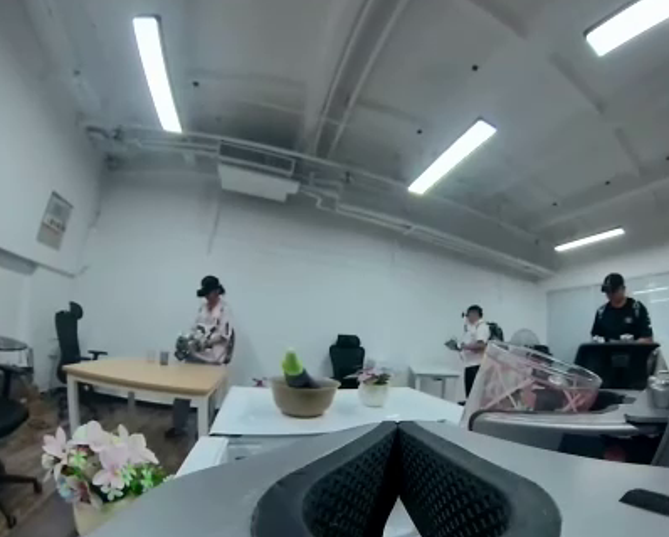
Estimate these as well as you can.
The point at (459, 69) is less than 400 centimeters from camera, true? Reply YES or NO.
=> YES
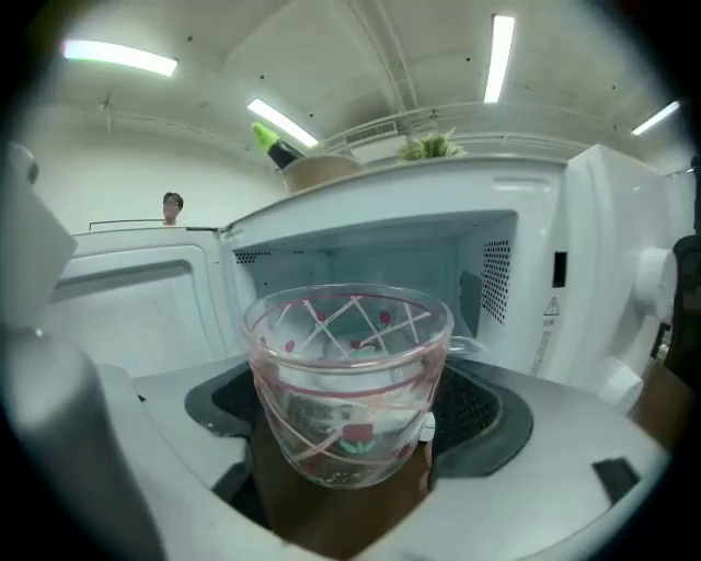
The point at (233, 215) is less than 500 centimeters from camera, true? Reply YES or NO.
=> YES
